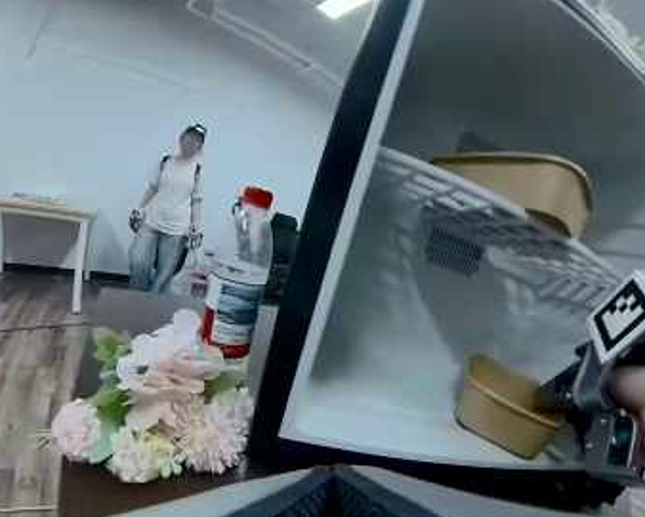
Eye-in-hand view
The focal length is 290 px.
Question: what depth is the surface at (388, 168) at
A rough figure will do. Say it as you would aloud.
Answer: Two hundred thirty-three millimetres.

Question: How far away from the viewer does the fridge at (390, 418) sit? A rough figure will do. Say it as you would aloud.
Answer: Two hundred thirty-four millimetres.

Question: How far is the bottle at (237, 290) to the surface at (483, 432)? A rough figure will do. Say it as you would aloud.
Answer: Two hundred ninety-nine millimetres.

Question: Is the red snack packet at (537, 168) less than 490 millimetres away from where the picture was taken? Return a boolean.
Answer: Red snack packet not found.

